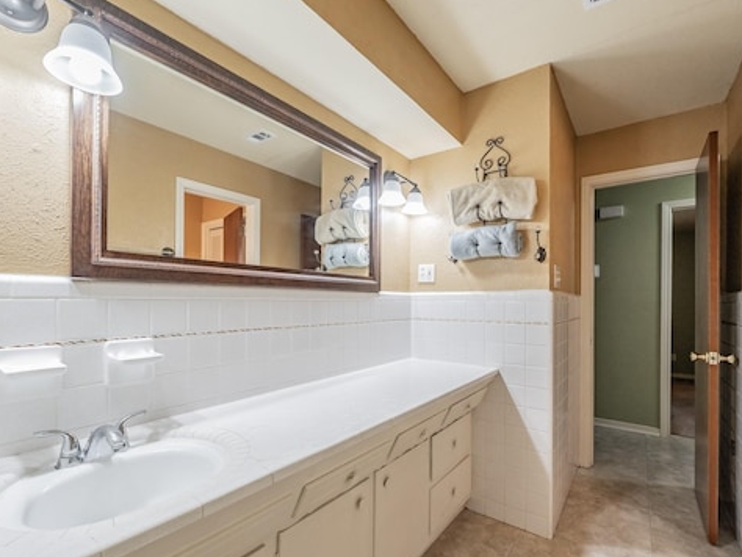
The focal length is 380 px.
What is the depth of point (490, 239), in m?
2.053
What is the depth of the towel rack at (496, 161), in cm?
214.5
